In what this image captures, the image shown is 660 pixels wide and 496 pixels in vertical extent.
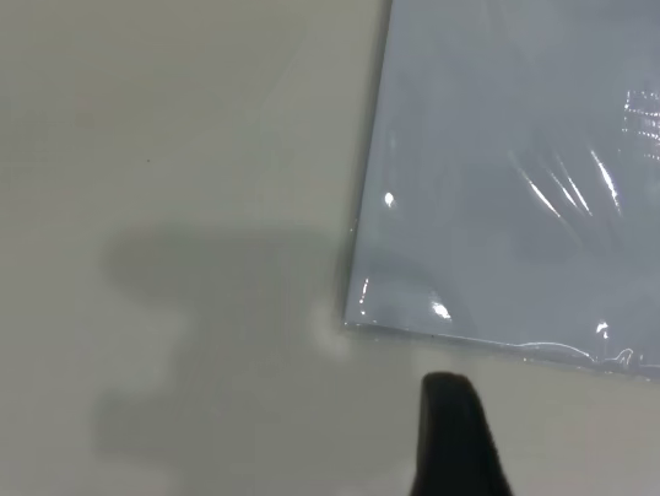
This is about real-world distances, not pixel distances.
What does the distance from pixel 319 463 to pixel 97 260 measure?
0.419ft

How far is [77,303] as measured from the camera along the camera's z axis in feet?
1.037

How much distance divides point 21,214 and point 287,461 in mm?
153

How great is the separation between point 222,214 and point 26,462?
130mm

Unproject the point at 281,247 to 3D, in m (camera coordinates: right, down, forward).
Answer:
(-0.021, 0.000, 0.326)

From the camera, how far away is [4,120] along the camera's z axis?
320mm

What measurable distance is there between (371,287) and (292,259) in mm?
36

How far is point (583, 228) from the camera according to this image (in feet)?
1.101

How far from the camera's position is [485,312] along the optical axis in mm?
329

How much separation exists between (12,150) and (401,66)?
172 mm

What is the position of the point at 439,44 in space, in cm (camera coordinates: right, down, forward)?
(4.9, -9.1, 33.9)

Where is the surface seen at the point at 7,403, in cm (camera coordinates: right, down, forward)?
(-13.3, 6.4, 31.0)

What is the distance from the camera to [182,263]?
321mm

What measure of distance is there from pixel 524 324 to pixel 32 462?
0.215 meters

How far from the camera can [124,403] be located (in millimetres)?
314

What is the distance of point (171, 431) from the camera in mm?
315

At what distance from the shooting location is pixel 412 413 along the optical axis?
109 mm

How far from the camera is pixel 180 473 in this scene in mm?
314
